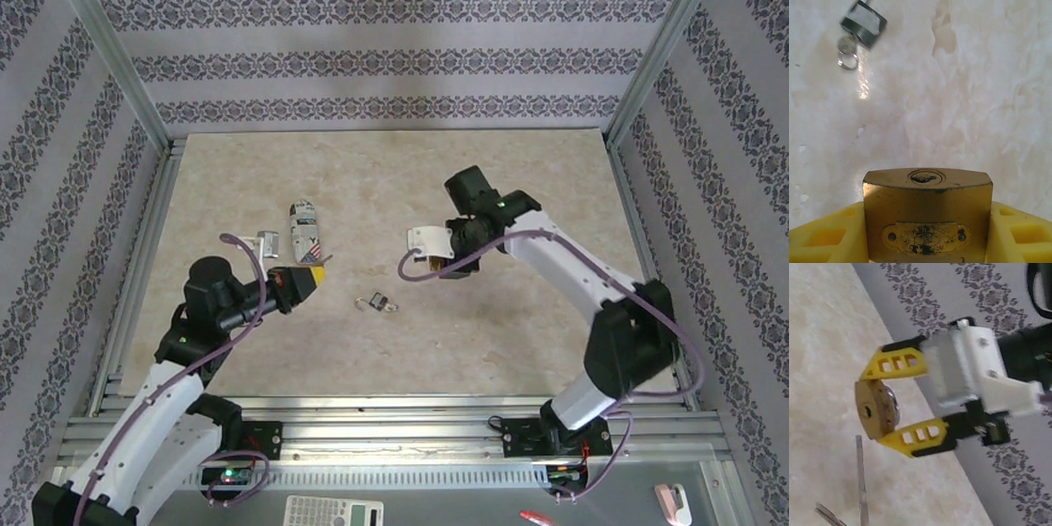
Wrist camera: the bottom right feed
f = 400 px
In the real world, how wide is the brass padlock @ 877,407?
About 3.3 centimeters
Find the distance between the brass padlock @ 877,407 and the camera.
About 31.1 centimeters
